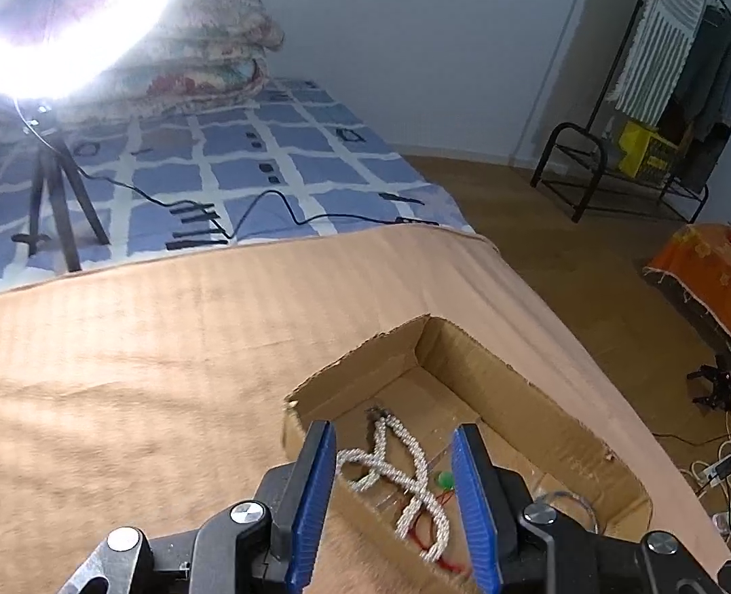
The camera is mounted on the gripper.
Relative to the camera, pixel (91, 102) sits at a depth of 73.7 cm.
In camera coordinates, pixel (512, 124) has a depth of 191.5 cm.
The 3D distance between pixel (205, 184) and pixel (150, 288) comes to 29.0 cm.
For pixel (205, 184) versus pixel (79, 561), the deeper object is pixel (205, 184).
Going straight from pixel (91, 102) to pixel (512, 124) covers 185.2 cm.
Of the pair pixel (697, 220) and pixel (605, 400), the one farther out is pixel (697, 220).
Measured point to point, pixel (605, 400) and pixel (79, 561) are 53.4 cm apart.
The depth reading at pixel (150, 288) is 40.5 cm.
